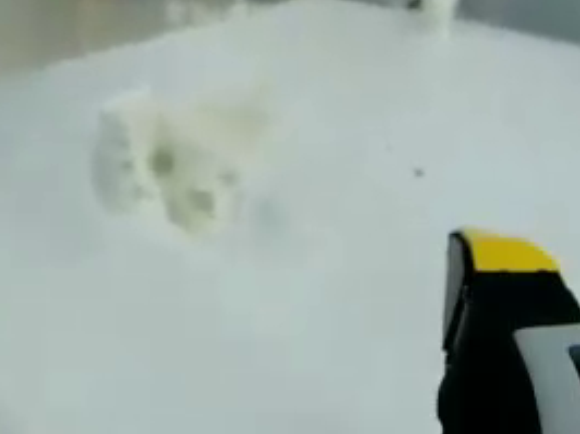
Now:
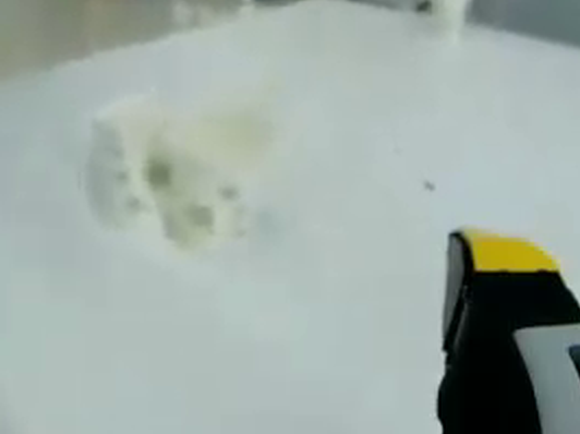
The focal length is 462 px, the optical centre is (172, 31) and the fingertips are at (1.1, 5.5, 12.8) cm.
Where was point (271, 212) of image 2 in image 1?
[270, 201]
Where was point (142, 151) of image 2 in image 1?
[148, 141]
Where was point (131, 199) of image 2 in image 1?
[136, 186]
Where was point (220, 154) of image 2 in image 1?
[219, 140]
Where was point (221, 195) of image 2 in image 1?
[221, 180]
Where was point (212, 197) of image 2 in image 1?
[212, 182]
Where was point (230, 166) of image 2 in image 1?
[229, 152]
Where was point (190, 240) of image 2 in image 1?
[192, 225]
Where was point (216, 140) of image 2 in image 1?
[216, 128]
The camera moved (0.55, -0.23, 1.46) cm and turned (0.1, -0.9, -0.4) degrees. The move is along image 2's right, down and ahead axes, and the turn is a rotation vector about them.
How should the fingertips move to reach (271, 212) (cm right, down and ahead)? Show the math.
Match in image 1: (270, 201)
Lens distortion: too large to triangulate
Depth ≈ 32.4 cm
Right of the camera ≈ 7.4 cm
Down from the camera ≈ 13.7 cm
Offset = (right, down, depth) − fingertips = (7.4, 13.7, 32.4) − (1.1, 5.5, 12.8) = (6.3, 8.2, 19.6) cm
Between the fingers? no
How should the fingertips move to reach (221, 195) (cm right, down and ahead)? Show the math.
Match in image 1: (221, 180)
Lens distortion: too large to triangulate
Depth ≈ 26.7 cm
Right of the camera ≈ 2.9 cm
Down from the camera ≈ 10.0 cm
Offset = (right, down, depth) − fingertips = (2.9, 10.0, 26.7) − (1.1, 5.5, 12.8) = (1.8, 4.5, 13.9) cm
Between the fingers? no
